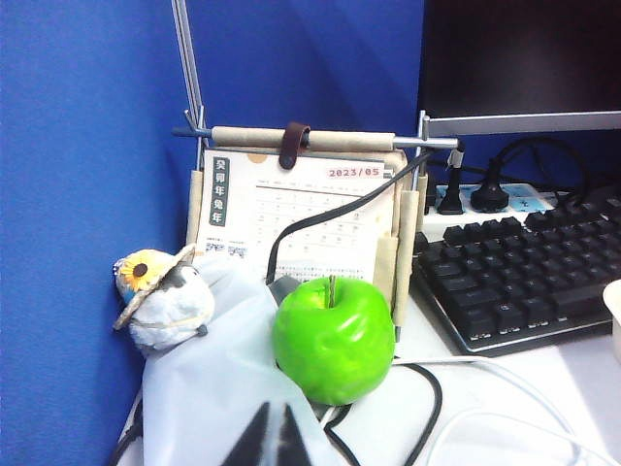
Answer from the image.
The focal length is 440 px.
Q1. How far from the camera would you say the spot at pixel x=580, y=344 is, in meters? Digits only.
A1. 0.347

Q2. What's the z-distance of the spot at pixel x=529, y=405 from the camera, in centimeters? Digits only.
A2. 29.9

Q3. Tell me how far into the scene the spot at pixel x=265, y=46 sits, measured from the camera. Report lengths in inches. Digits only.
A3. 19.7

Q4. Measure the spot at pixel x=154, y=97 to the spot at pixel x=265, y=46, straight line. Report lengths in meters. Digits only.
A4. 0.166

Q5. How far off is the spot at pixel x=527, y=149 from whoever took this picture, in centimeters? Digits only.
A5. 55.1

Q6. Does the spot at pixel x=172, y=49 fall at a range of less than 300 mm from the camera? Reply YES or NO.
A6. NO

